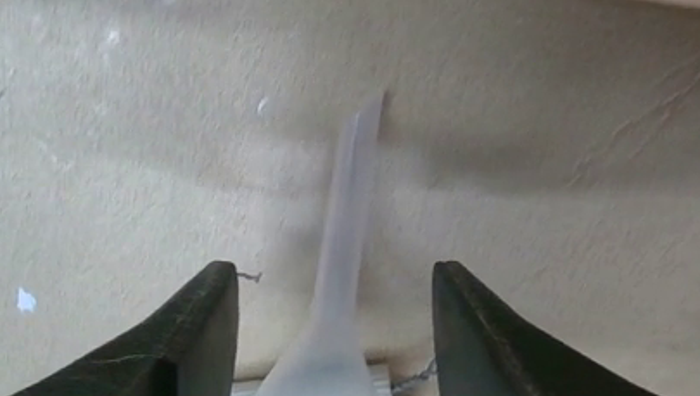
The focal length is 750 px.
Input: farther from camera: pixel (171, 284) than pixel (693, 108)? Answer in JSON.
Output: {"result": true}
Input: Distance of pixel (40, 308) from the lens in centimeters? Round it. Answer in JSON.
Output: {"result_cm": 18}
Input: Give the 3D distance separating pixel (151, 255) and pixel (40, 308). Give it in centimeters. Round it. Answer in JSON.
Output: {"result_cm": 3}
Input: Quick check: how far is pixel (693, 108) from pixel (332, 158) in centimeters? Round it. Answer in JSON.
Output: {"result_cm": 8}
